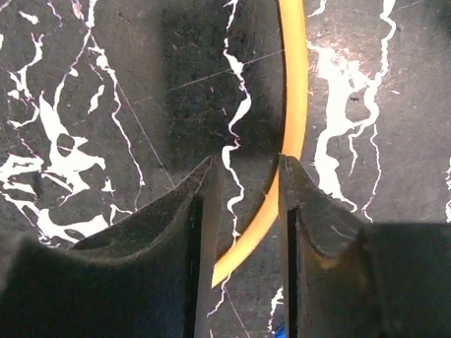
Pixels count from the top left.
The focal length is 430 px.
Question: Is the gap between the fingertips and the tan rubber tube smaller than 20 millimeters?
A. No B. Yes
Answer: A.

